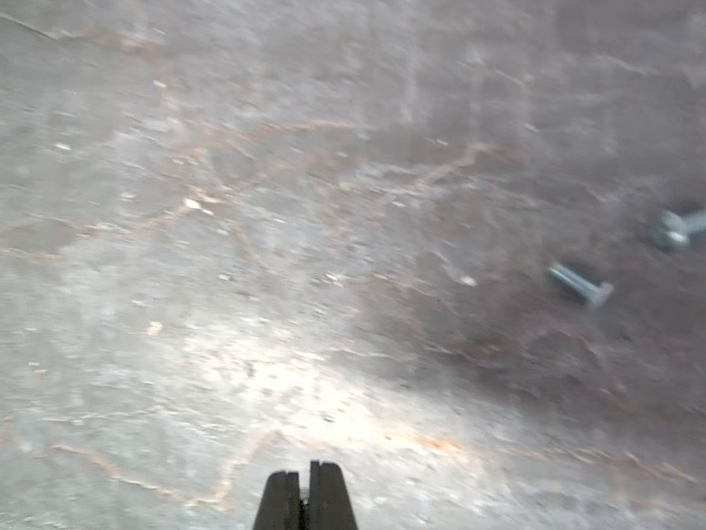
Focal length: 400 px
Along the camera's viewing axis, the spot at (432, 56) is 14 centimetres out.
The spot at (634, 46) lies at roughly 13 centimetres from the camera.
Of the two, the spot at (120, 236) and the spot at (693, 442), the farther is the spot at (120, 236).
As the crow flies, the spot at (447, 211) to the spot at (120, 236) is 14 centimetres.
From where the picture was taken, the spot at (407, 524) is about 15 centimetres away.
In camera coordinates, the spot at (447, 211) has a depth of 14 centimetres.
